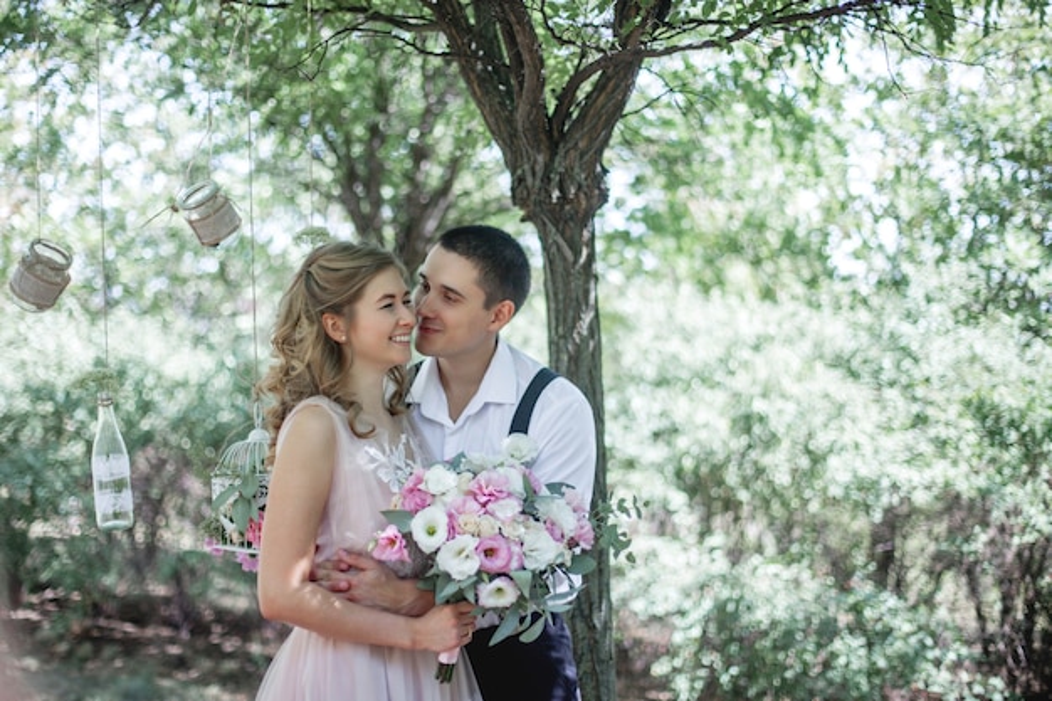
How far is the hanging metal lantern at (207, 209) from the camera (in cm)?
348.2
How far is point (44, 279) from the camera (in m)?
3.502
